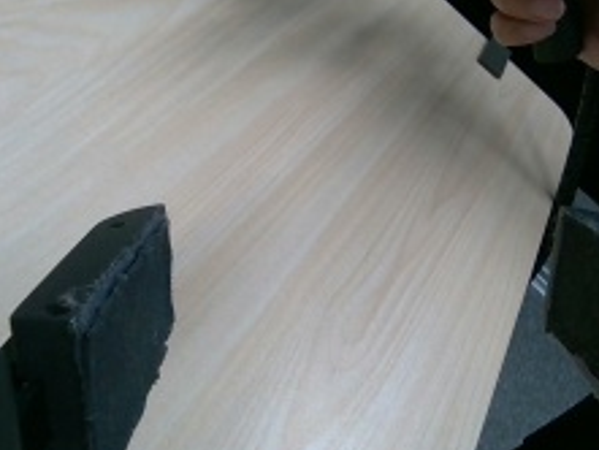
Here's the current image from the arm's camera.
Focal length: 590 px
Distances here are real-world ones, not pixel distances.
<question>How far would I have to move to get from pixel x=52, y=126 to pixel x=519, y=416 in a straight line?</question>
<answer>44.7 in</answer>
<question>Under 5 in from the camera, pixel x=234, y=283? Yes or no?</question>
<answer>No</answer>
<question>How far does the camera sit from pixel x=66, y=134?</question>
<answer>8.7 in</answer>
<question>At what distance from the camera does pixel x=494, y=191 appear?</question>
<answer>13.4 in</answer>
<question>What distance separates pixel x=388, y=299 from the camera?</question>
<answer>10.3 in</answer>
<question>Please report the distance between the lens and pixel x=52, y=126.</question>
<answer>8.7 in</answer>
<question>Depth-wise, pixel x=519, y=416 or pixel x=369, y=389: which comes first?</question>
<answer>Pixel x=369, y=389</answer>
